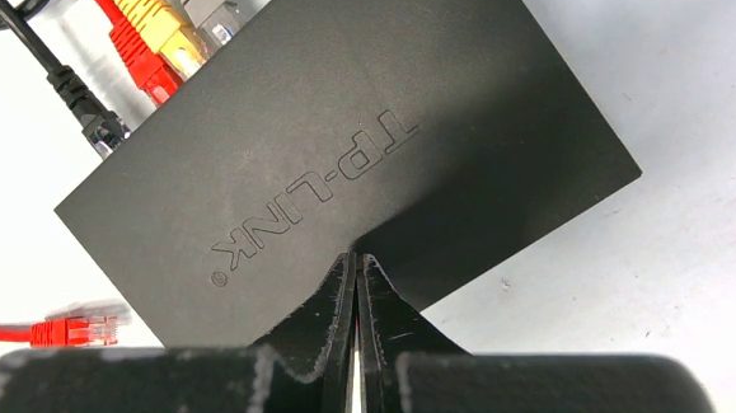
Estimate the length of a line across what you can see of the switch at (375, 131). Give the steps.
Actual span ≈ 15.6 cm
Edges: (131, 304), (534, 20)
Span in pixels = √((534 - 131)² + (304 - 20)²) = 493 px
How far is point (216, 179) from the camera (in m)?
0.156
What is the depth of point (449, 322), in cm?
17.8
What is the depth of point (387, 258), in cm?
15.1
